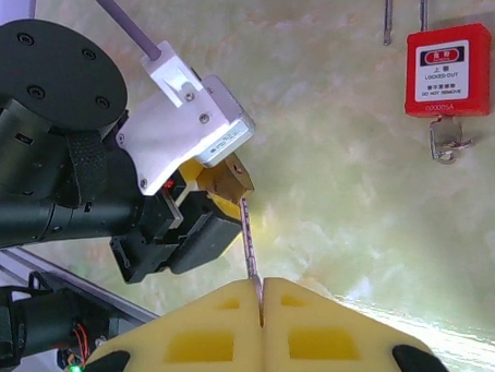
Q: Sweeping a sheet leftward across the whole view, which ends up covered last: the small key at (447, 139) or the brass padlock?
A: the brass padlock
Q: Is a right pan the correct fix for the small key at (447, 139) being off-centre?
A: yes
